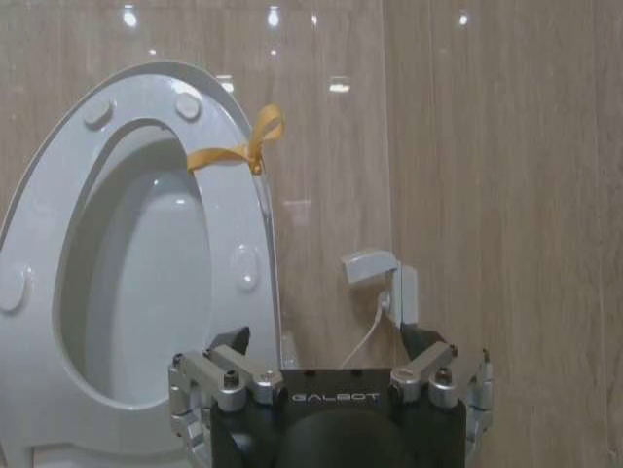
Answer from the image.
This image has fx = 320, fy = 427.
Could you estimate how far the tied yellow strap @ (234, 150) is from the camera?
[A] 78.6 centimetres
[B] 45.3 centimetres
B
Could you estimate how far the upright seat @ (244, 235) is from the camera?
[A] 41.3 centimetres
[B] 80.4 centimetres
A
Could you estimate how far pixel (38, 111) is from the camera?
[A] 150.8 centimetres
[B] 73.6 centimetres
B
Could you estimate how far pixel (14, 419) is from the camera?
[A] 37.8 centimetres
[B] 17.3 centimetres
A
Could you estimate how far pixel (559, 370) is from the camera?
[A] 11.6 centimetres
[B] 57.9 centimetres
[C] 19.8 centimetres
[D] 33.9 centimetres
D
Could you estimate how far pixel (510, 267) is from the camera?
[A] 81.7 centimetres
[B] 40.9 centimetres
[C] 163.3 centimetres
B
